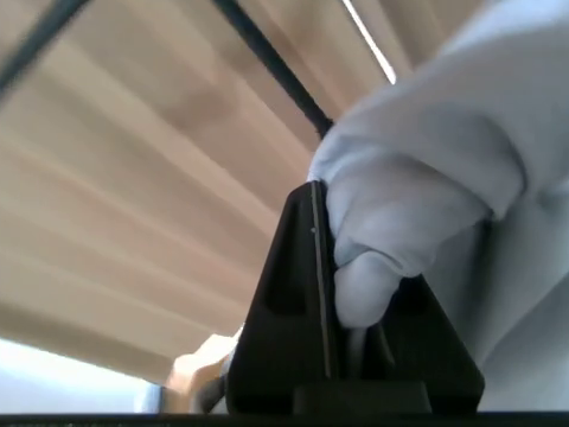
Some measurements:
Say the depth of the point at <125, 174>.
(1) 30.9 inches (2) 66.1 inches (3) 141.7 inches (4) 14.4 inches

1

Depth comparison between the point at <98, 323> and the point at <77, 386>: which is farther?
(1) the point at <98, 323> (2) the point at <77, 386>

2

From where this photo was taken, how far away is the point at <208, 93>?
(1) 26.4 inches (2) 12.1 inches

1

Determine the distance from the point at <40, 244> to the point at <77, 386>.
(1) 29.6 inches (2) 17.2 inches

1

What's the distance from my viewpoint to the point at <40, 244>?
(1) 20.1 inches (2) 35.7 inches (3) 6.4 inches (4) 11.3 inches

2

